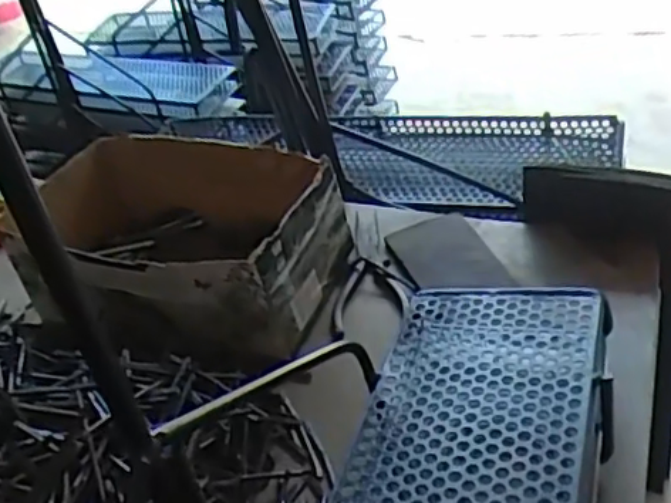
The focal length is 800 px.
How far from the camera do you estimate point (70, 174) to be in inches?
32.91

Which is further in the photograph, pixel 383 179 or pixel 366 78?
pixel 366 78

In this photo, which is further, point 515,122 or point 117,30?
point 117,30

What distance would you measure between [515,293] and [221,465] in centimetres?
24.8

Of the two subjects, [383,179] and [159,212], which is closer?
[159,212]

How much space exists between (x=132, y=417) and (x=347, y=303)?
45.9cm

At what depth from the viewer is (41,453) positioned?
533 millimetres

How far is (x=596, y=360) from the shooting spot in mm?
531

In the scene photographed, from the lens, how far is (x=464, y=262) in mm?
771

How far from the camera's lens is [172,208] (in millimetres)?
890

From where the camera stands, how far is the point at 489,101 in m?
2.65

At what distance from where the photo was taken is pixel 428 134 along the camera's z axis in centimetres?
103.3

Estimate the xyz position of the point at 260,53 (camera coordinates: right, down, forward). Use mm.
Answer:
(-69, -183, 743)

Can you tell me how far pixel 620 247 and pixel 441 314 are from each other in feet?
0.81

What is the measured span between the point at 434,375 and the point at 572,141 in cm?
52.2

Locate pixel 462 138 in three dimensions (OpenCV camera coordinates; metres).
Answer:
(0.162, -0.144, 1.019)

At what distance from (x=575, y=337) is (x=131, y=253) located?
0.47m

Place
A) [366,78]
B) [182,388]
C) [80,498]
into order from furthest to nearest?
[366,78] > [182,388] > [80,498]

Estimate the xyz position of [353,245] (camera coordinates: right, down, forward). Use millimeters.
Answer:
(18, -6, 817)

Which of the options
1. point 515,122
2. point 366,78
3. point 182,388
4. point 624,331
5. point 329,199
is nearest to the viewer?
point 182,388

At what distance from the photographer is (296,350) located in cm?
71.1

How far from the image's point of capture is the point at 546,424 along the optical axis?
48.8 cm

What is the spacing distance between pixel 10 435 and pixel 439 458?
291mm
